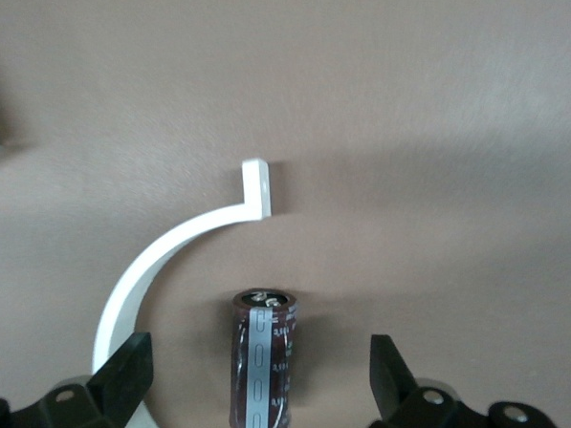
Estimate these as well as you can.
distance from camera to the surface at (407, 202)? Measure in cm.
17.3 centimeters
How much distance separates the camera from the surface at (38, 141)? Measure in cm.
18.4 centimeters
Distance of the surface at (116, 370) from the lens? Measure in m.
0.120 meters
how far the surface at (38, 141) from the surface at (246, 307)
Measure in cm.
13.3 centimeters
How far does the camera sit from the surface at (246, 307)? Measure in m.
0.159 meters
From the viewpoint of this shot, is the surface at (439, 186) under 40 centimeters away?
yes
